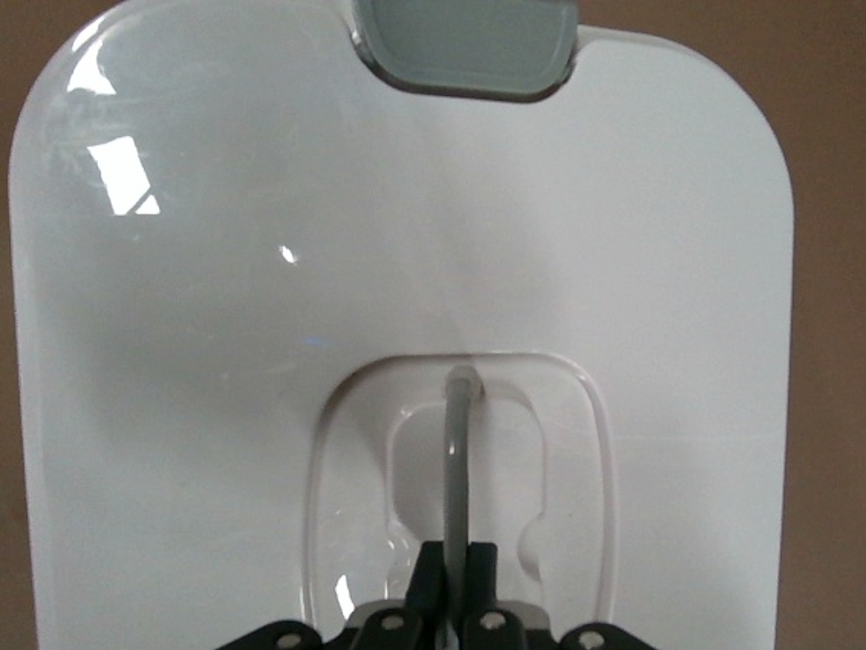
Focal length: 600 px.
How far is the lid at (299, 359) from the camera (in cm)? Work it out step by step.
Actual span ≈ 23.0 cm
Edge pixels: (19, 365), (788, 349)
Span in pixels = √((788 - 19)² + (365 - 349)²) = 769 px
Depth = focal length × actual span / span in pixels = 600 × 23.0 / 769 = 17.9 cm
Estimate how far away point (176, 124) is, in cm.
15.9
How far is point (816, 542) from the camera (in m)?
0.547
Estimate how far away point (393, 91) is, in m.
0.170
